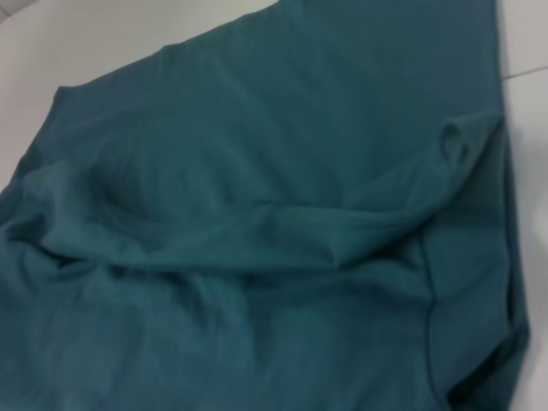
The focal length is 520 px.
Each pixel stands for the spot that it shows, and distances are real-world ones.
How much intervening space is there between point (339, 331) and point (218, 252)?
0.120 m

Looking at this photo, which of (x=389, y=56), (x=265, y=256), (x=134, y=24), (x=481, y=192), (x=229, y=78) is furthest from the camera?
(x=134, y=24)

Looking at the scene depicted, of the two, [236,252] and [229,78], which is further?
[229,78]

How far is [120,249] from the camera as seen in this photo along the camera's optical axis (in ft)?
1.402

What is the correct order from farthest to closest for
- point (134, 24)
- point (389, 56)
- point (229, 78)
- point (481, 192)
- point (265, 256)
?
1. point (134, 24)
2. point (229, 78)
3. point (389, 56)
4. point (265, 256)
5. point (481, 192)

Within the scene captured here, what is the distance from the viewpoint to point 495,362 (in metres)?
0.240

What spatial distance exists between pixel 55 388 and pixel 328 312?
21.3 cm

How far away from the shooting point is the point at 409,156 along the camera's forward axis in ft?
1.097

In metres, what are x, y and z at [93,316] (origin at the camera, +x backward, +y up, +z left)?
(-0.396, -0.082, 0.140)

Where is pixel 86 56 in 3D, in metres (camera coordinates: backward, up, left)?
(-0.742, 0.213, 0.273)

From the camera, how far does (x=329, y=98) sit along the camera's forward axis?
1.354 ft

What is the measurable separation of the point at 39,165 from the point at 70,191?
0.096 metres

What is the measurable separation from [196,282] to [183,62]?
30.6 centimetres

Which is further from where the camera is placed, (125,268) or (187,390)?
(125,268)

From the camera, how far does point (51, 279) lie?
453mm

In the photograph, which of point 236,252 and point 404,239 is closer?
point 404,239

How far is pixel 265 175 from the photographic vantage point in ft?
1.294

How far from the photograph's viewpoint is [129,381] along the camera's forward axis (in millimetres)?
339

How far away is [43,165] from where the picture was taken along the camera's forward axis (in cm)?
58.8

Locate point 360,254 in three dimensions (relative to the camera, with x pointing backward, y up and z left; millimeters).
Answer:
(-306, -28, -49)

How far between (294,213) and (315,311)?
0.260 ft

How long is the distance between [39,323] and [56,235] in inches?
3.54

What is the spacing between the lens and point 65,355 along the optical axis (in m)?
0.386
